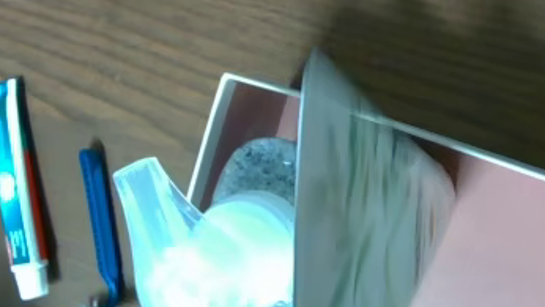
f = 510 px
What depth would a depth sensor at the camera report for the surface at 320,51, in cm? No need to be exact. -> 30
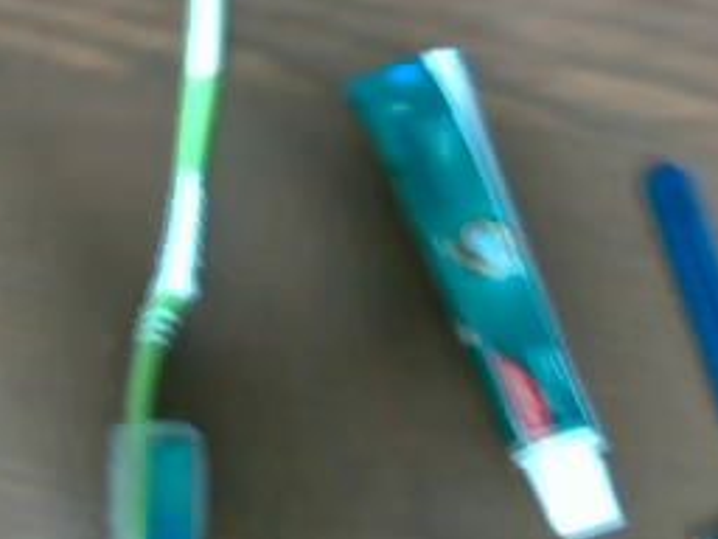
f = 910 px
What depth would a depth sensor at the camera report for the surface at 180,501, in cm? No need to be exact. -> 23
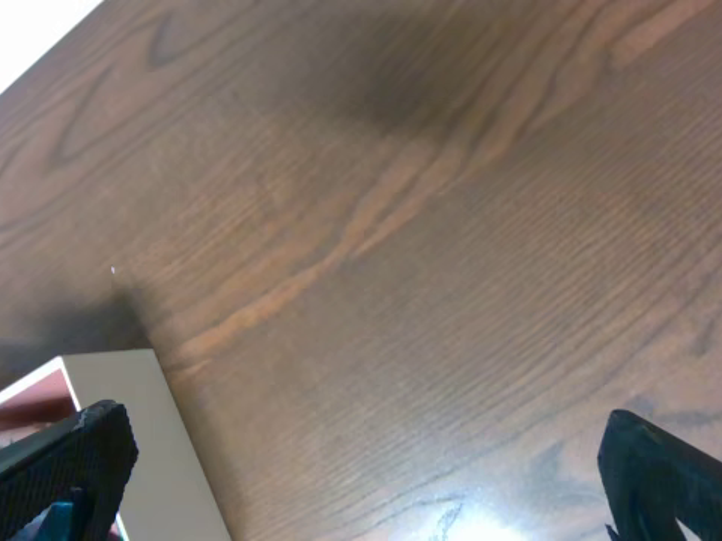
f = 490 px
What depth would a depth sensor at the camera report for the surface at 187,185, in cm? No need to be exact. -> 41
